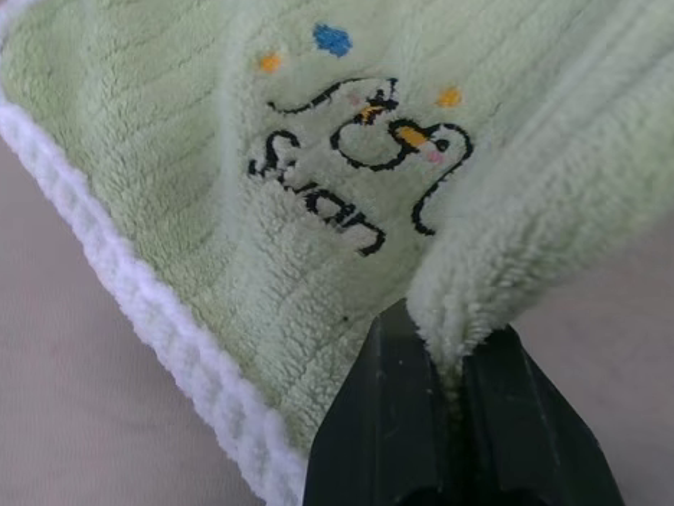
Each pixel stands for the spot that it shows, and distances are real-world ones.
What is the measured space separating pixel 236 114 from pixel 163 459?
0.079m

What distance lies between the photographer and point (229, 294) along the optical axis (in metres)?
0.111

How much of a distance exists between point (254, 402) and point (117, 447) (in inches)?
1.89

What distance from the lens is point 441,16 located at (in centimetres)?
14.1

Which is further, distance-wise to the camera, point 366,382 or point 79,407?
point 79,407

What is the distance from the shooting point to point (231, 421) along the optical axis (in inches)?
4.13

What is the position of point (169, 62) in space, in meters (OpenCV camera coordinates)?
(-0.040, -0.045, 0.138)

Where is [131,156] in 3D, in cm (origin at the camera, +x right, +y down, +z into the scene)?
(-4.4, -2.1, 12.6)

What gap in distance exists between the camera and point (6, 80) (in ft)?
0.441

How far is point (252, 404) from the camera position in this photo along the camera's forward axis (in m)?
0.101

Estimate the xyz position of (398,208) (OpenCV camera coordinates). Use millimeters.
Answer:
(13, -9, 121)

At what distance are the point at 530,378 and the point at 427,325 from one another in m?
0.014

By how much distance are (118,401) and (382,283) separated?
6.8 centimetres

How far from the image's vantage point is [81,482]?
12.9cm

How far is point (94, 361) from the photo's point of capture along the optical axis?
0.134m

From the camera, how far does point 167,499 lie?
12.4cm

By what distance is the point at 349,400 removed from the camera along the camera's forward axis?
0.219 feet

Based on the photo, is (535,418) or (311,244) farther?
(311,244)

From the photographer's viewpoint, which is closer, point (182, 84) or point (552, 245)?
point (552, 245)

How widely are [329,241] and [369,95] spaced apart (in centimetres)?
4.2

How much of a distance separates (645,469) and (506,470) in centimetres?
8.7
